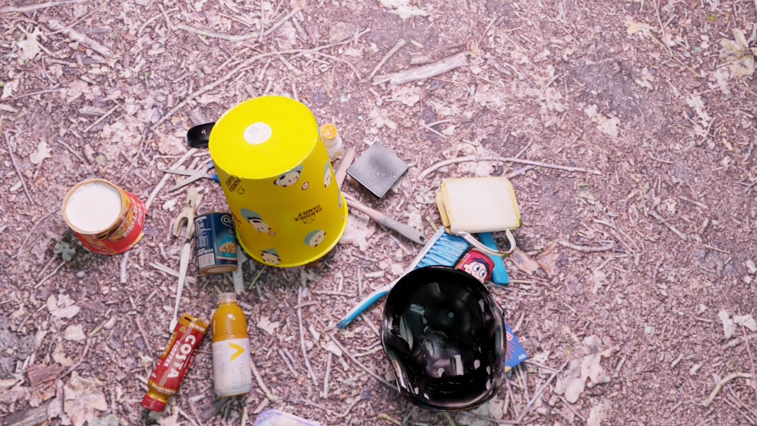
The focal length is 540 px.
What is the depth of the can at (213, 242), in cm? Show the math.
Edge pixels: (213, 211), (218, 273)
Actual span ≈ 12.2 cm
Span in pixels = √((218 - 213)² + (273 - 211)²) = 62 px
Distance from the camera = focal length × actual span / span in pixels = 540 × 12.2 / 62 = 106.3 cm
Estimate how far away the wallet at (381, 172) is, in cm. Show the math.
Edge pixels: (362, 153), (397, 182)
Actual span ≈ 9.9 cm
Span in pixels = √((397 - 362)² + (182 - 153)²) = 45 px
Distance from the camera = focal length × actual span / span in pixels = 540 × 9.9 / 45 = 118.8 cm
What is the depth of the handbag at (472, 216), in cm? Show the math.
Edge pixels: (440, 216), (521, 216)
Actual span ≈ 16.9 cm
Span in pixels = 521 - 440 = 81 px
Distance from the camera = focal length × actual span / span in pixels = 540 × 16.9 / 81 = 112.7 cm
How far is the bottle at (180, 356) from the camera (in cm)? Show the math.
Edge pixels: (197, 317), (150, 409)
Actual span ≈ 19.1 cm
Span in pixels = √((197 - 150)² + (409 - 317)²) = 103 px
Distance from the camera = focal length × actual span / span in pixels = 540 × 19.1 / 103 = 100.1 cm
